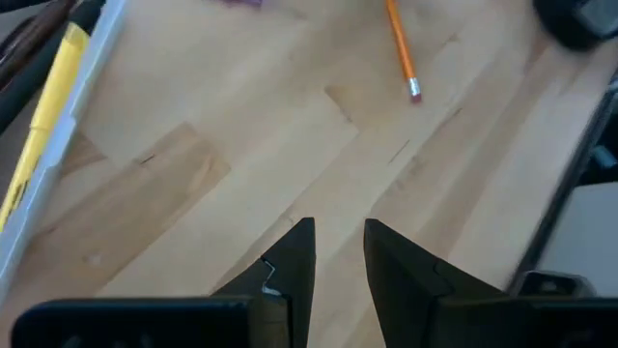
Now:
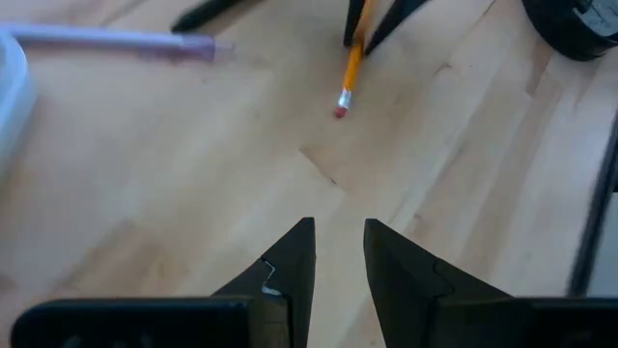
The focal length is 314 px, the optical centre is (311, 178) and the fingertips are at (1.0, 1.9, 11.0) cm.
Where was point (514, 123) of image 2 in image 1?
[506, 97]
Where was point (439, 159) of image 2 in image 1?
[437, 117]
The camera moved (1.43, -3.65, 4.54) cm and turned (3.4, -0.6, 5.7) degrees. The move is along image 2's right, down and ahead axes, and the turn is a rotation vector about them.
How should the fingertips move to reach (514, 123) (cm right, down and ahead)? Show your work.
Same point in image 1: (506, 97)
Lens distortion: small
With the camera's turn undone = (506, 97) rotated by (-3.4, 0.6, -5.7) degrees = (500, 97)
Parallax in y = 97 − 123 = -26 px
Pixels from centre = 97 − 178 = -81 px
Depth = (focal length × move down − pixels from centre × move ahead) / parallax = (314 × (-3.65) − (-81) × 4.54) / (-26) = (-1146.1 − (-367.74)) / (-26) = -778.36 / (-26) = 29.9 cm
Right of the camera = (x − centre x) × depth / focal length = (514 − 311) × 29.9 / 314 = 19.3 cm
Down from the camera = (y − centre y) × depth / focal length = (123 − 178) × 29.9 / 314 = -5.2 cm
Offset = (right, down, depth) − fingertips = (19.3, -5.2, 29.9) − (1.0, 1.9, 11.0) = (18.3, -7.1, 18.9) cm
If I closed now, would that point be between the fingertips? no
